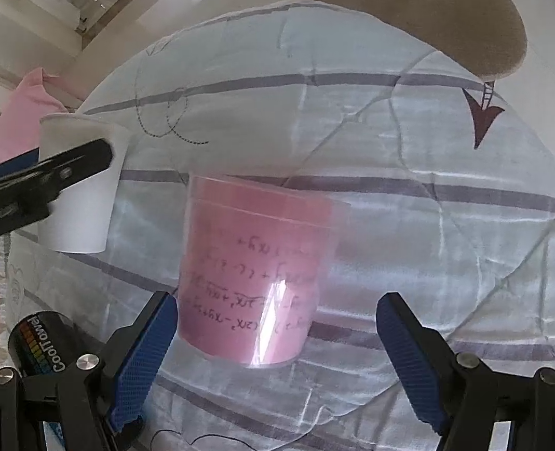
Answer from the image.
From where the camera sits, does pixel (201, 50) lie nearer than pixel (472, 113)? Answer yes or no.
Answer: no
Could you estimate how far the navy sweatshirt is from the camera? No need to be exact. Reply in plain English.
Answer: I don't see the navy sweatshirt anywhere in the frame.
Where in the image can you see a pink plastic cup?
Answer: (255, 268)
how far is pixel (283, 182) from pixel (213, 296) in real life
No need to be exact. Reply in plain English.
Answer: ~75 mm
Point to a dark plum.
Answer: I don't see the dark plum anywhere in the frame.
